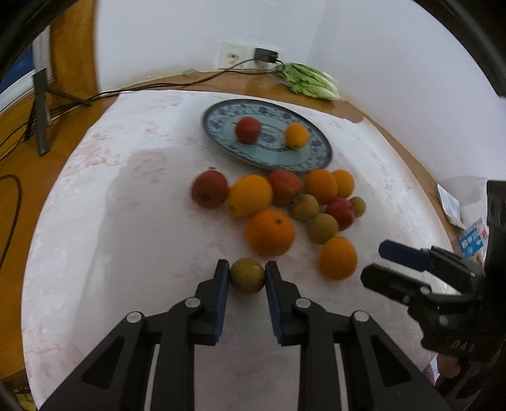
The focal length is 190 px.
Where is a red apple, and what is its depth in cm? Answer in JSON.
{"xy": [248, 130], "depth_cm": 20.1}
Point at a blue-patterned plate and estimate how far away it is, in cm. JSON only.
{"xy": [316, 160], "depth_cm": 22.6}
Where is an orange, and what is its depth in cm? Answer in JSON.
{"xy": [296, 135], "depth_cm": 21.6}
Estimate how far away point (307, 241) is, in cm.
16.3
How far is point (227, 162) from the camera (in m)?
0.199
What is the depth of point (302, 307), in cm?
7.4
